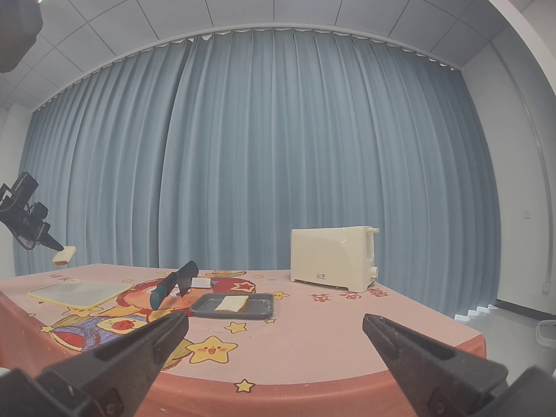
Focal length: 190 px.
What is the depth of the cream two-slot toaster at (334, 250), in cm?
48.5
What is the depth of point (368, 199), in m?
1.25
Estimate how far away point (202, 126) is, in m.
1.26
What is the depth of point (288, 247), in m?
1.22
